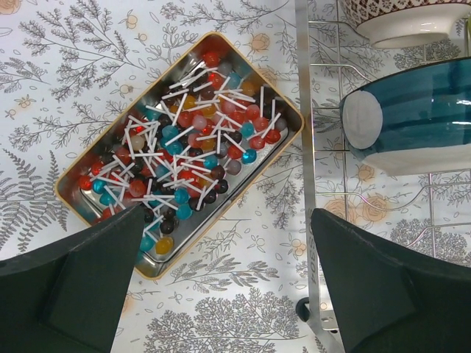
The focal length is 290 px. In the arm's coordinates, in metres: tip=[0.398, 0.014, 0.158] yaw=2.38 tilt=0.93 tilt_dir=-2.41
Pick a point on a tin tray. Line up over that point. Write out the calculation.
Tin tray: at (152, 265)
Where the gripper would land: (214, 203)
Offset right in the image ≈ -0.058 m
Offset up in the image ≈ -0.058 m
Image right, in the arm's axes = (cos(yaw), sin(yaw)) = (cos(2.38), sin(2.38)) = (-0.724, 0.690)
Image up, in the arm's axes = (-sin(yaw), cos(yaw)) = (-0.690, -0.724)
Move = offset right × image right + offset up × image up = -0.058 × (-0.724, 0.690) + (-0.058) × (-0.690, -0.724) = (0.082, 0.002) m
Goal = tip + move = (0.398, 0.014) + (0.082, 0.002) = (0.480, 0.016) m
Distance to move = √(0.082² + 0.002²) = 0.082 m
Lined up already (within 0.02 m)? 0.082 ≥ 0.02, so no
